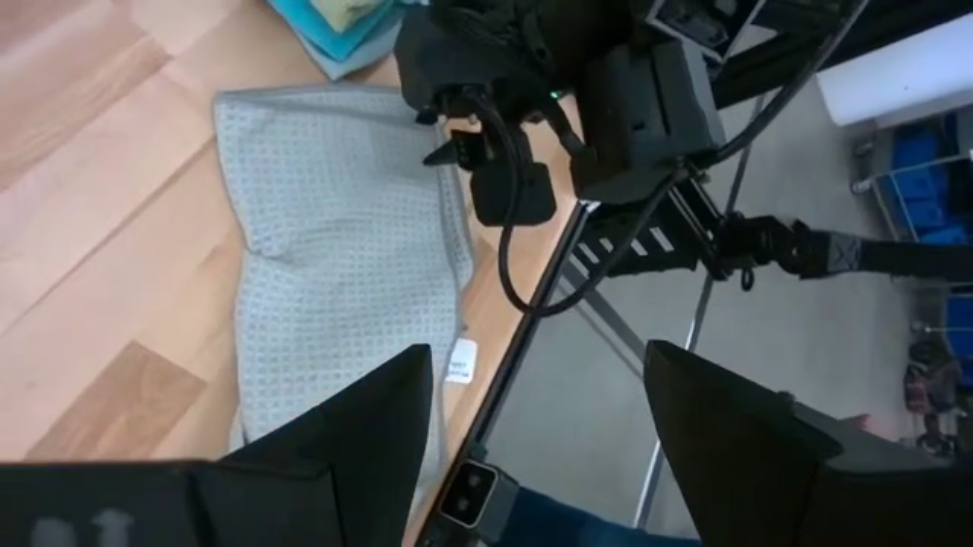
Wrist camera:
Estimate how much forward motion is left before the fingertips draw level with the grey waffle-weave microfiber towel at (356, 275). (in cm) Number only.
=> 23.7
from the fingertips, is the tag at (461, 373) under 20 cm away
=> No
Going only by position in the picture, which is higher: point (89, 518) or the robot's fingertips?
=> The robot's fingertips
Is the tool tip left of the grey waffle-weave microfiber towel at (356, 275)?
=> No
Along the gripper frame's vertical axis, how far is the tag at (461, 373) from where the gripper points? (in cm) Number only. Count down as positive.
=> 15.5
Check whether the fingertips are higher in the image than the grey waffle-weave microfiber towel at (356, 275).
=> No
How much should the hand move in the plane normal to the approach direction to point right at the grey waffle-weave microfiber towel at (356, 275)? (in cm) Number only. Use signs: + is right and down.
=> (-10.8, 6.4)
